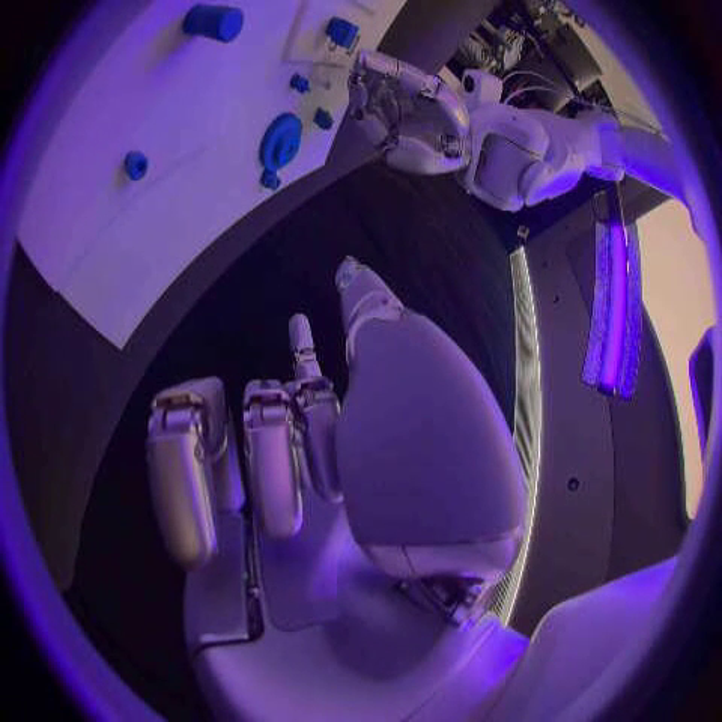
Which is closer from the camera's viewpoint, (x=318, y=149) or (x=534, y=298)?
(x=318, y=149)

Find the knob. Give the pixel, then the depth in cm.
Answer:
(280, 143), 16.8 cm

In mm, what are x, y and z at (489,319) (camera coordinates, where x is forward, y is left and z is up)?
(1252, -960, 236)

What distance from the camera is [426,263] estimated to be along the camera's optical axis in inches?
39.40

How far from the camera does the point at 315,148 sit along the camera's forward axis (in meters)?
0.250

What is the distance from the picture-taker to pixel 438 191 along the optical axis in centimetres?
132.0

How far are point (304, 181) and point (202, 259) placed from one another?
22.3 cm

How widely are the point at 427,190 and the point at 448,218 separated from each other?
23.2 cm

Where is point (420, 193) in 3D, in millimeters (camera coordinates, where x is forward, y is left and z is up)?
(1170, -446, 923)

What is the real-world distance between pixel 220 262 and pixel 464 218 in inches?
72.69

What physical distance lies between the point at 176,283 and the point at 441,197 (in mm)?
1731

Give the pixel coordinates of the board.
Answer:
(107,106)

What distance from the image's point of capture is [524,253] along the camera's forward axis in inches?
67.66

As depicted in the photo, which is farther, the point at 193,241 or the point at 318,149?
the point at 318,149

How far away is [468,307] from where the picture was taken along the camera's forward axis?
1.131 m

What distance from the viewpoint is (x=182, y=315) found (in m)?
0.226

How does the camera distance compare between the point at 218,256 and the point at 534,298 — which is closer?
the point at 218,256

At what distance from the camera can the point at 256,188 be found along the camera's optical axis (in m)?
0.208

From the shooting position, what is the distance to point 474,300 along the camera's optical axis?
1.188 m
